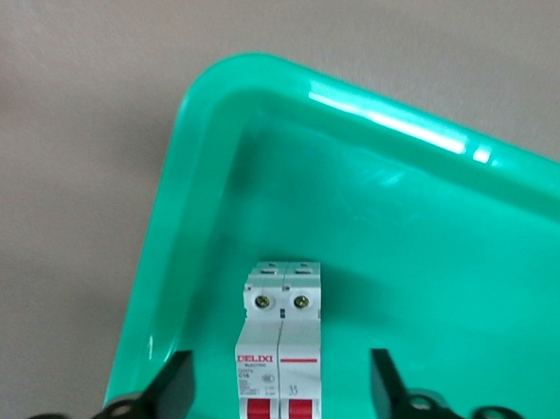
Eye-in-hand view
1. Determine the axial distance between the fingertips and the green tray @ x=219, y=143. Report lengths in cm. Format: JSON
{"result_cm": 2.7}
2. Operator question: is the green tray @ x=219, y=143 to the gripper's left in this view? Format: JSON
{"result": true}
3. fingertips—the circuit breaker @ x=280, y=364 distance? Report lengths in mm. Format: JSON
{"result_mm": 17}
